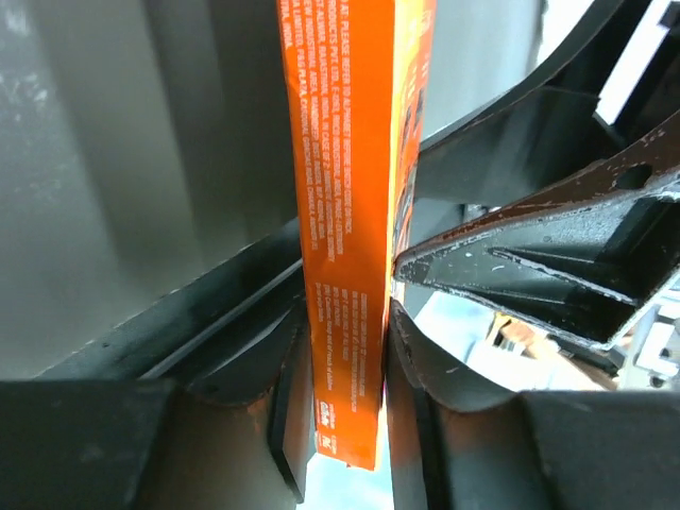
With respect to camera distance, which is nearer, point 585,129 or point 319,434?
point 319,434

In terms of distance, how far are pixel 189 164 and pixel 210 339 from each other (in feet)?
0.23

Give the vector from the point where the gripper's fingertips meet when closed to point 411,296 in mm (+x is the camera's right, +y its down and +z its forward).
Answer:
(53, 15, 192)

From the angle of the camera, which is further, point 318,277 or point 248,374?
point 318,277

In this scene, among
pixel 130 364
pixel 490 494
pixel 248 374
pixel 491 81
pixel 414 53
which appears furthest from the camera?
pixel 491 81

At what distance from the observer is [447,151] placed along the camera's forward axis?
188 mm

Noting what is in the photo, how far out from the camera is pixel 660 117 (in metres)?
0.14

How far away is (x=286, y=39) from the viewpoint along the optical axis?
79mm

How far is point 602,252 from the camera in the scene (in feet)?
0.46

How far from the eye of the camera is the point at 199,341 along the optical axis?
0.16 metres

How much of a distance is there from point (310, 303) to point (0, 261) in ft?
0.24

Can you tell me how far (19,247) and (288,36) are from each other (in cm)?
7.6

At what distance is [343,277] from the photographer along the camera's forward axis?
0.11m

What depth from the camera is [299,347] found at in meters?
0.10

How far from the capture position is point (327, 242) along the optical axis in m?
0.10

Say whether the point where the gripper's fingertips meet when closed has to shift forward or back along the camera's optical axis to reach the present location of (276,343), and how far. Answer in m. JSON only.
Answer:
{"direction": "back", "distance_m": 0.049}

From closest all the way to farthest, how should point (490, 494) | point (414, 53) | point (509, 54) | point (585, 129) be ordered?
point (490, 494) → point (414, 53) → point (585, 129) → point (509, 54)

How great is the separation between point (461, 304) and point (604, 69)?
0.43m

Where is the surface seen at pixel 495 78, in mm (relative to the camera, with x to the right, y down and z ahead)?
(149, -176, 409)

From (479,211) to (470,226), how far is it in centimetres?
27.7

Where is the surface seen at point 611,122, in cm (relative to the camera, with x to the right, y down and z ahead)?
(11.1, -5.5, 17.1)

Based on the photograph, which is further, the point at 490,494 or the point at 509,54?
the point at 509,54

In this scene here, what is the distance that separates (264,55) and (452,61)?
0.20 meters

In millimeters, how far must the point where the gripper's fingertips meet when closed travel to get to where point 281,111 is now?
78

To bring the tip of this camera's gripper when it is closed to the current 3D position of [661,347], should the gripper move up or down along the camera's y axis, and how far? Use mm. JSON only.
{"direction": "down", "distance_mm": 171}

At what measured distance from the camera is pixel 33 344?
0.10 meters

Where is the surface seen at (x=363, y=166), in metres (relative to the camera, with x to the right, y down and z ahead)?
(0.004, -0.019, 0.089)
